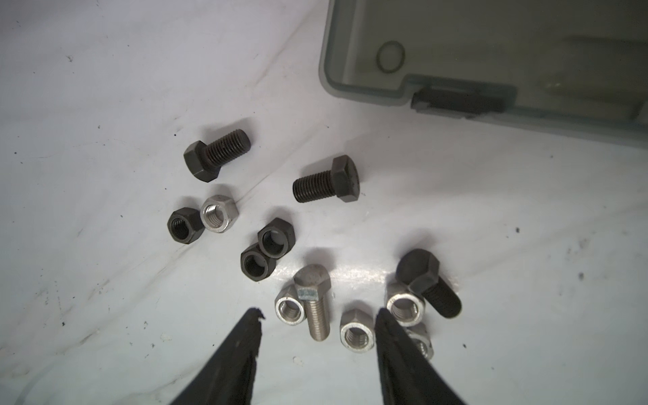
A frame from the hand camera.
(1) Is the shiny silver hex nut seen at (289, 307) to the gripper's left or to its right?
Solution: left
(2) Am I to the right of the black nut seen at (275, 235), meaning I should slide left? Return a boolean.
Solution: true
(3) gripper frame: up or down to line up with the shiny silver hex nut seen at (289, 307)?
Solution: down
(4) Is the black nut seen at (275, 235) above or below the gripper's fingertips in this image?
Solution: above
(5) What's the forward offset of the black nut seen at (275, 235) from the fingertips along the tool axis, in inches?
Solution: 3.0 inches
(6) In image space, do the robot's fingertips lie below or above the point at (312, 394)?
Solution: above
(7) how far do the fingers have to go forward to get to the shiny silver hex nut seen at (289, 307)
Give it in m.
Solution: 0.057 meters
